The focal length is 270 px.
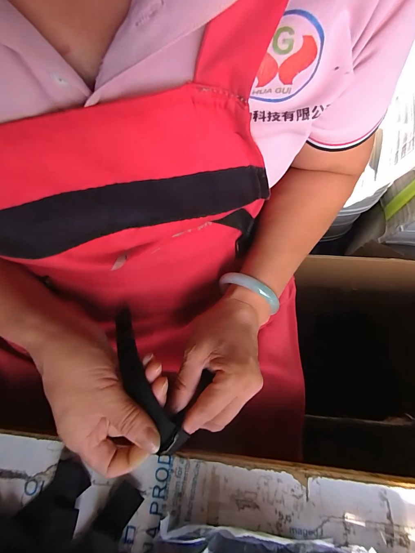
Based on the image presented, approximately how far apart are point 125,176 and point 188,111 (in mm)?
58

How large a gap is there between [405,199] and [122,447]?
0.922 metres

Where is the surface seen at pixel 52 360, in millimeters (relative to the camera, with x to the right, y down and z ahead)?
(-114, 62, 203)

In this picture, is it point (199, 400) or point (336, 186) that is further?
point (336, 186)

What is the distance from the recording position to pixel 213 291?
0.324m

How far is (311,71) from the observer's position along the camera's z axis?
0.152 meters

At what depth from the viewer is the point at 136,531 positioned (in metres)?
0.246

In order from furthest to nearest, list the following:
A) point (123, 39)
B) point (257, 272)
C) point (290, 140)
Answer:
1. point (257, 272)
2. point (290, 140)
3. point (123, 39)

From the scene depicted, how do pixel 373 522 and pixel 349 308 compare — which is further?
pixel 349 308

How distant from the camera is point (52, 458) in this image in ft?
0.866

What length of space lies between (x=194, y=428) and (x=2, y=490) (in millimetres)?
195

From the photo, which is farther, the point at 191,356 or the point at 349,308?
the point at 349,308

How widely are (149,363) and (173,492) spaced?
0.434 feet

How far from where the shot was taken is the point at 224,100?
15.2cm

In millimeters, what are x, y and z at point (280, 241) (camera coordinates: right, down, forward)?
(78, -37, 293)

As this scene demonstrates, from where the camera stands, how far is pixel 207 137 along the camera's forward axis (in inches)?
6.84

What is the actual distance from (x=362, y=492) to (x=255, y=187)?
0.977 feet

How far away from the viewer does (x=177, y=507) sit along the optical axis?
0.252 m

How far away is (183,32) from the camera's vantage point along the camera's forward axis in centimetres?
12.4

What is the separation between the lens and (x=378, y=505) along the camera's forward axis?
0.837 ft

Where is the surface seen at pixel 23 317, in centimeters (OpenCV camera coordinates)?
(-14.7, 3.2, 21.9)

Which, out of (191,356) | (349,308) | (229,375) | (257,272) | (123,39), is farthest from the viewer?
(349,308)

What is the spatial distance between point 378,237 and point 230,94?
835mm
